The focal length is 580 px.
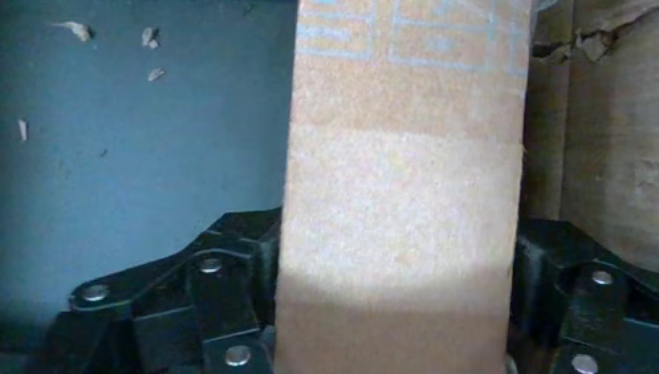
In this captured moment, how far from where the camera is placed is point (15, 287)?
0.274 m

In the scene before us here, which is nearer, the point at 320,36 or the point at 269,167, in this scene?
the point at 320,36

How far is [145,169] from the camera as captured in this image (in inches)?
10.50

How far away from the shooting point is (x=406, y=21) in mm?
118

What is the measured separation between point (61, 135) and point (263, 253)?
0.181 m

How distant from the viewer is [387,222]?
119 mm

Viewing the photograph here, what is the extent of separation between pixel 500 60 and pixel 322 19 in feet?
0.124

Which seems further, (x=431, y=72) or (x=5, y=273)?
(x=5, y=273)

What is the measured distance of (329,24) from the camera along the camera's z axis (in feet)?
0.388

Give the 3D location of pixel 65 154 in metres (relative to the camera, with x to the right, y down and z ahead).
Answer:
(-0.119, -0.015, 0.266)

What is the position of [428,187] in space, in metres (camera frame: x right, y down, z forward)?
(0.021, 0.000, 0.119)

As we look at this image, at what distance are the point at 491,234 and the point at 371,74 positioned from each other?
4.1cm

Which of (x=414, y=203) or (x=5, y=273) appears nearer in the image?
(x=414, y=203)

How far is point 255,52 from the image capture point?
0.853ft

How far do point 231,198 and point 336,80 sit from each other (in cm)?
16.0

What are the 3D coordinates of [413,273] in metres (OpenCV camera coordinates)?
(0.017, 0.018, 0.120)

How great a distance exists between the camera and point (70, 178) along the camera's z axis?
0.877ft

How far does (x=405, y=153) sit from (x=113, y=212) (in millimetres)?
190

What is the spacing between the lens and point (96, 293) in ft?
0.352

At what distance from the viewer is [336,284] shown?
120 mm

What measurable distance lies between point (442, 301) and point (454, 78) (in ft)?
0.152
